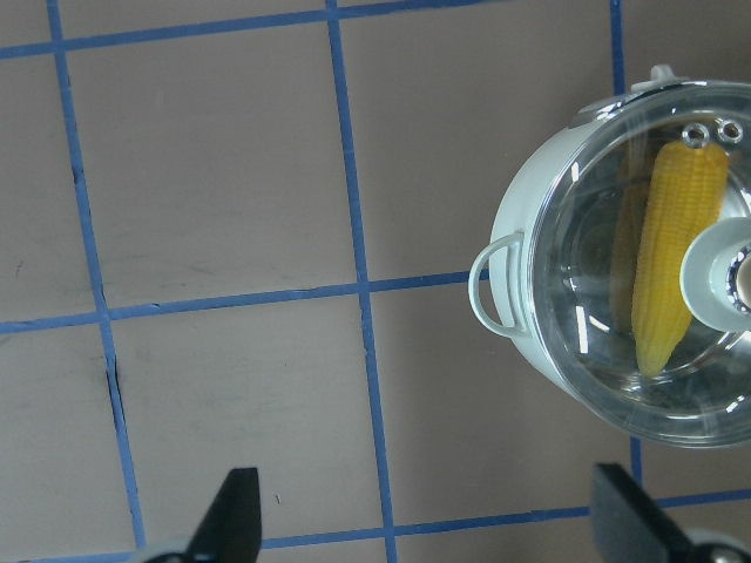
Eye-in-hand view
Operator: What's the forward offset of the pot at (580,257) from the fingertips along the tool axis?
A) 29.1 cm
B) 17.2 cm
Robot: A
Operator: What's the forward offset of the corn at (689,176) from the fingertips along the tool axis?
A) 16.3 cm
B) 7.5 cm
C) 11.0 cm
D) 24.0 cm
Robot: D
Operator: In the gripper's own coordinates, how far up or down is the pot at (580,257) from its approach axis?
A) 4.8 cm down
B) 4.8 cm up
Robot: B
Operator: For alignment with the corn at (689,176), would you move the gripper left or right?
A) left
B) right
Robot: B
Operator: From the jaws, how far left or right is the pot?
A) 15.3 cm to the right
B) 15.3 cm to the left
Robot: A
